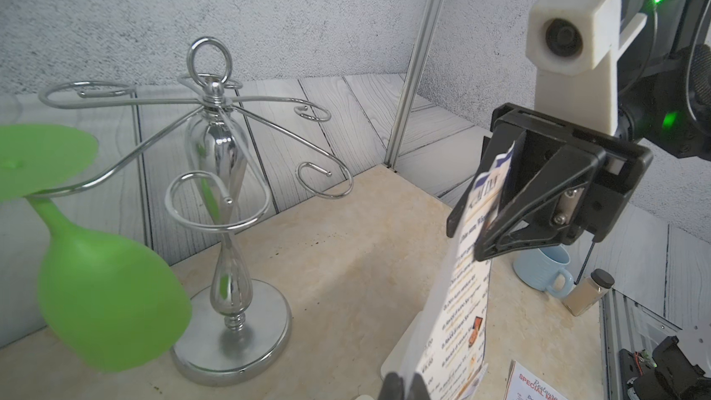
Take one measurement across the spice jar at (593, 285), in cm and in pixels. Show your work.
Actual size ≈ 11.1 cm
Edge pixels: (569, 311), (607, 272)
Apparent size = sqrt((607 - 569)^2 + (311 - 272)^2) = 54 px
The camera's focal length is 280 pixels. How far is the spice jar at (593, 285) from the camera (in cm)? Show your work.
Depth = focal length * actual size / apparent size = 280 * 11.1 / 54 = 57.6 cm
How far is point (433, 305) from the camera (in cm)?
11.2
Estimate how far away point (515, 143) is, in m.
0.17
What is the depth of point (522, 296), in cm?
62.8
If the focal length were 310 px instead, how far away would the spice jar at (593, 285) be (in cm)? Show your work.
Depth = focal length * actual size / apparent size = 310 * 11.1 / 54 = 63.7 cm
